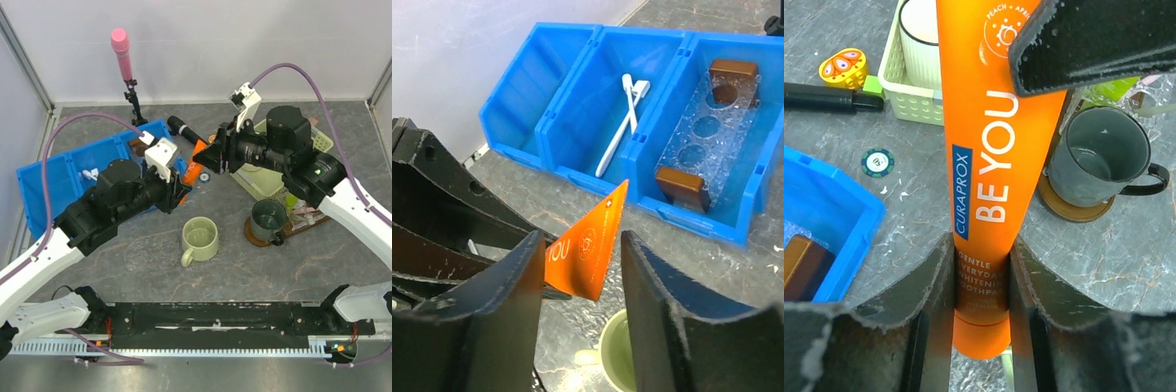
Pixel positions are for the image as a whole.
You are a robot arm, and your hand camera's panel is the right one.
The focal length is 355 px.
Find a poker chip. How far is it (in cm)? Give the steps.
Position in the image: (878, 161)
Edge pixels: (861, 163), (893, 163)
Span in the image = 893 - 861 = 32 px
Physical span ≈ 4.0 cm
Depth = focal length · physical span / span in the image = 355 · 4.0 / 32 = 44.4 cm
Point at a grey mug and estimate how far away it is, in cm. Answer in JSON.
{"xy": [1100, 154], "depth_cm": 43.8}
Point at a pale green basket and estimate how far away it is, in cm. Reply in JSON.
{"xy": [910, 94], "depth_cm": 39.0}
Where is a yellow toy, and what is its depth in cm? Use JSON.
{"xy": [842, 67], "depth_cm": 45.3}
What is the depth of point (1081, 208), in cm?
42.3
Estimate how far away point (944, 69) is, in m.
0.102
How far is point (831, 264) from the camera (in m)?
0.381
